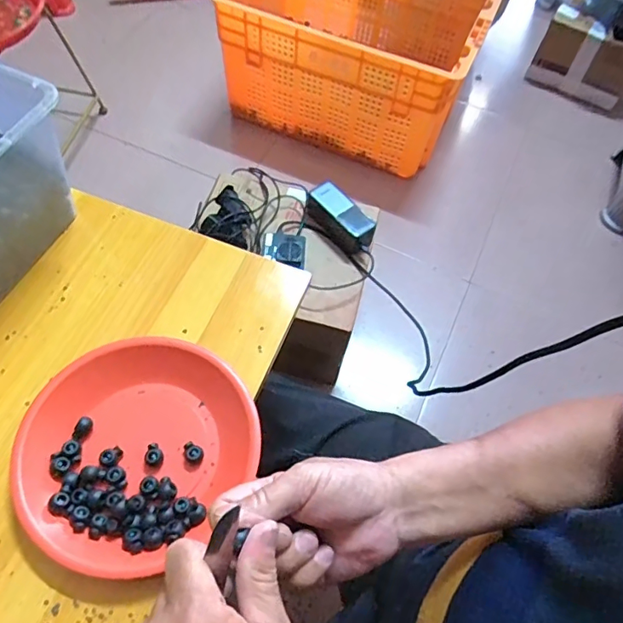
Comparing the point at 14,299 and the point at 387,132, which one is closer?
the point at 14,299

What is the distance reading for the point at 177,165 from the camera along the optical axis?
127.0cm

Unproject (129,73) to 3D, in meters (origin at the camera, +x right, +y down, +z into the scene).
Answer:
(-0.518, -0.675, 1.453)

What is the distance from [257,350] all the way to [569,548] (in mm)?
301

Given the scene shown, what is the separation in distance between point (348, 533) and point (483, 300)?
94.8 cm

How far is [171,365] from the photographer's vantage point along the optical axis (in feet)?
1.479

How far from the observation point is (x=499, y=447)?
1.172 ft

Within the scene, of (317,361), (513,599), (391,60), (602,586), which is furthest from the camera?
(391,60)

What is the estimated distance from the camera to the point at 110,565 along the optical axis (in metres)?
0.364

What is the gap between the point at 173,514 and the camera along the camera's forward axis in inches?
15.39

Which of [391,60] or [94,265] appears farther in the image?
[391,60]

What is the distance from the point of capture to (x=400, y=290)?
1.077m

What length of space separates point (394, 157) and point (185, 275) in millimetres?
863

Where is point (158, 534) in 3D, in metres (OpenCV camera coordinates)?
(-0.118, 0.173, 0.377)

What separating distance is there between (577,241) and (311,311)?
0.871 m

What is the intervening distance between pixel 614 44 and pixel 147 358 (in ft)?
5.050

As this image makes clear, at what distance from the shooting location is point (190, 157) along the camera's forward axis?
1.257m

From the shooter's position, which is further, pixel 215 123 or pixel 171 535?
pixel 215 123

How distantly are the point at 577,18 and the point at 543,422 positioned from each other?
4.954 ft

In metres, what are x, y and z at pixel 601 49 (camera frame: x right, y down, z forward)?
(0.794, -0.715, 1.410)

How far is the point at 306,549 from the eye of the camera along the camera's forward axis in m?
0.304

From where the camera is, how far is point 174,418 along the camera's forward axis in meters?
0.446

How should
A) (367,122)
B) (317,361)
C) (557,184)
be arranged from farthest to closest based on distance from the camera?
(557,184) > (367,122) > (317,361)
